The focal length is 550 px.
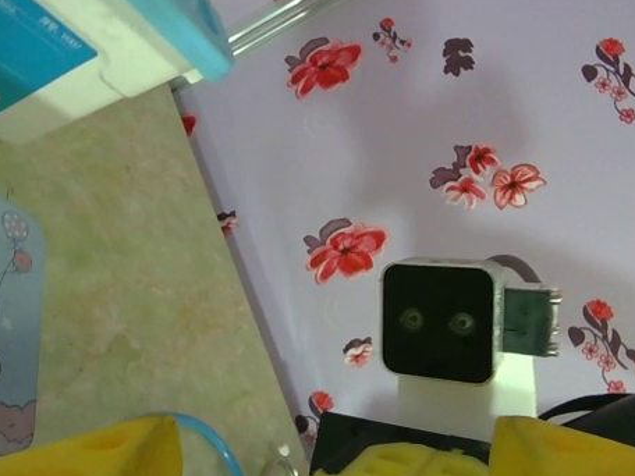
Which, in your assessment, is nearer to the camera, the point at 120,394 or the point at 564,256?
the point at 120,394

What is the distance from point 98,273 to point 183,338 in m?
0.114

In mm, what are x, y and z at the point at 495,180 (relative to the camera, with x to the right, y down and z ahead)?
(236, -77, 721)

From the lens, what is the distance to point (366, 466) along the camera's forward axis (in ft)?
0.510

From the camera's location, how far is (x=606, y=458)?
0.073 metres

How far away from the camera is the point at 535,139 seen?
71.4 centimetres

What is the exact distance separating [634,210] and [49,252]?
650mm

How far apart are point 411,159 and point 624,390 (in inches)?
15.47

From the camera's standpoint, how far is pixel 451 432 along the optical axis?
7.41 inches

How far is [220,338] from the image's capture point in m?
0.597

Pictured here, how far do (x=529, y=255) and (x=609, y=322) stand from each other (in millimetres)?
123

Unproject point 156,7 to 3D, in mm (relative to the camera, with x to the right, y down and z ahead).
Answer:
(-93, -133, 316)

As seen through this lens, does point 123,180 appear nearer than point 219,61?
No

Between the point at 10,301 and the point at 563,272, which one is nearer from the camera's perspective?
the point at 10,301

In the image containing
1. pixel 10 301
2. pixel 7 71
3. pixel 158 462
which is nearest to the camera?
pixel 158 462

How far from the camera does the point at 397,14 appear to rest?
0.788m

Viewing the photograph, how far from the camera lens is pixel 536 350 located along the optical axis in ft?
0.609

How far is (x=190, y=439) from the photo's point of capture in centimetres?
46.2

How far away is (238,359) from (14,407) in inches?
15.55

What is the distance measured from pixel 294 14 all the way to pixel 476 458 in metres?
0.765

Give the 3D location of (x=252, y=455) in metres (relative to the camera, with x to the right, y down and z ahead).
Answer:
(-0.064, 0.217, 0.546)

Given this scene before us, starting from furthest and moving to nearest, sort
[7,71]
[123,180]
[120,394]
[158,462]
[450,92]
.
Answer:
[450,92] → [123,180] → [120,394] → [7,71] → [158,462]

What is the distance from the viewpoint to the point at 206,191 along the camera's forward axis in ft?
2.502
